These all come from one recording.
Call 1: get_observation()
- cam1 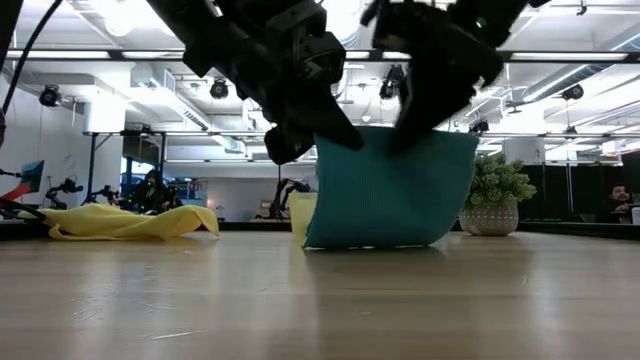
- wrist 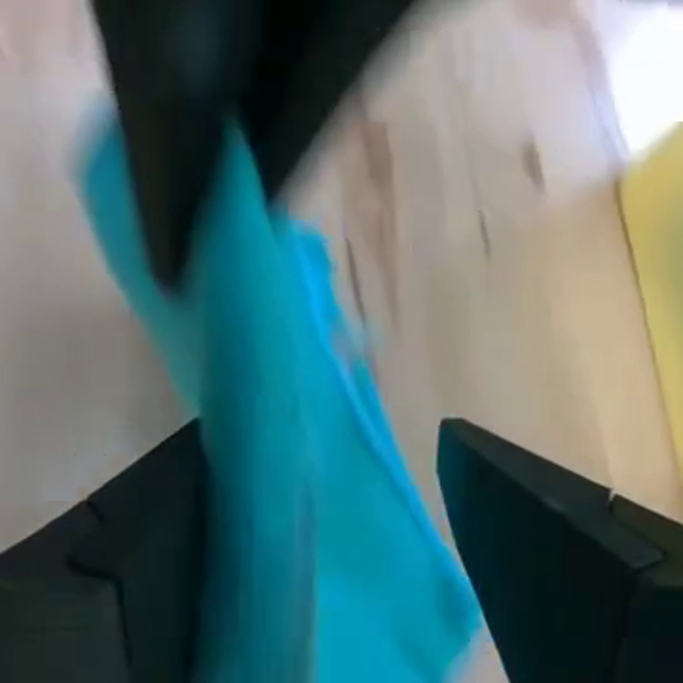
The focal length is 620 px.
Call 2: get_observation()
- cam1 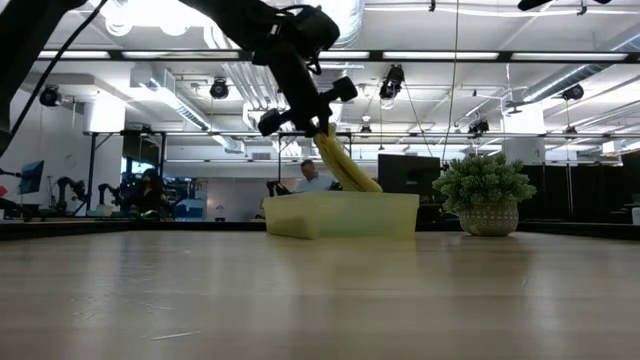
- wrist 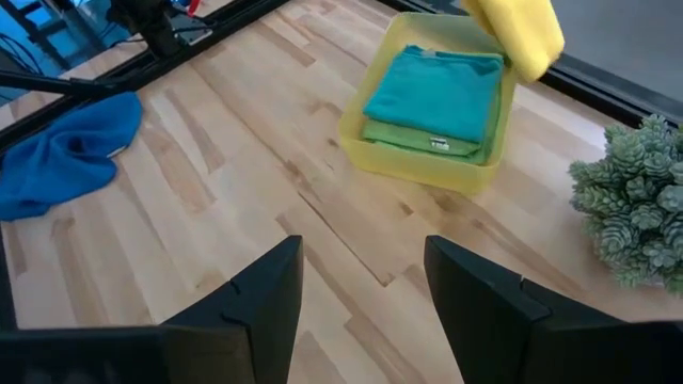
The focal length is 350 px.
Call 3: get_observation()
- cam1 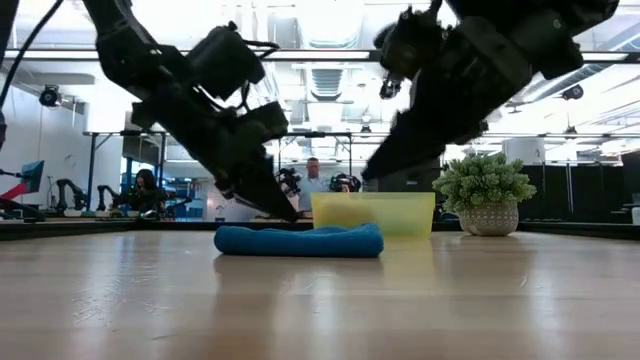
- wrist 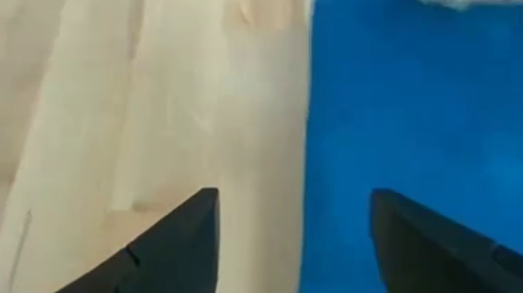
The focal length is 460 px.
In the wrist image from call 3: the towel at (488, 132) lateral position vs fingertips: 8.2 cm to the right
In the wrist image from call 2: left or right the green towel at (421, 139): Right
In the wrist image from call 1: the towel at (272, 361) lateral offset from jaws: 1.3 cm to the left
